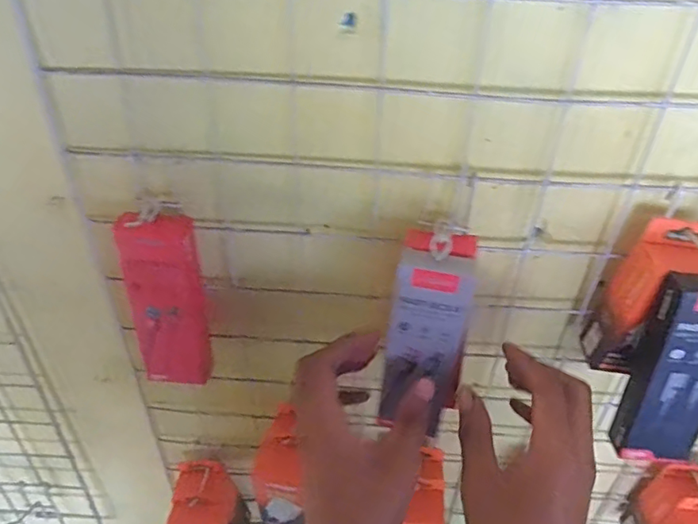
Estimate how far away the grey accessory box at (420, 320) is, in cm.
38.4
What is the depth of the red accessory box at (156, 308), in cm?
42.0
